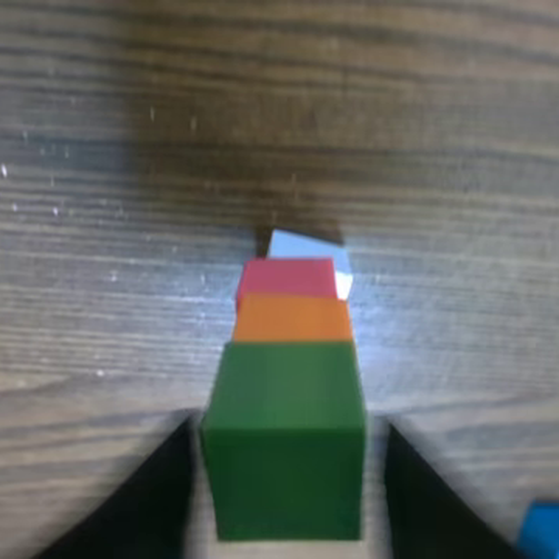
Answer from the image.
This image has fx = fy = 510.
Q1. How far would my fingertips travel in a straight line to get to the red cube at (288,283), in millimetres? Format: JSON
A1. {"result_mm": 45}

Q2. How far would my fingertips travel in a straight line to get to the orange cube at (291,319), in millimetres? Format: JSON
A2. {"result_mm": 27}

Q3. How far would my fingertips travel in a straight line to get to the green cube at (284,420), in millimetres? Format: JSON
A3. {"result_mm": 20}

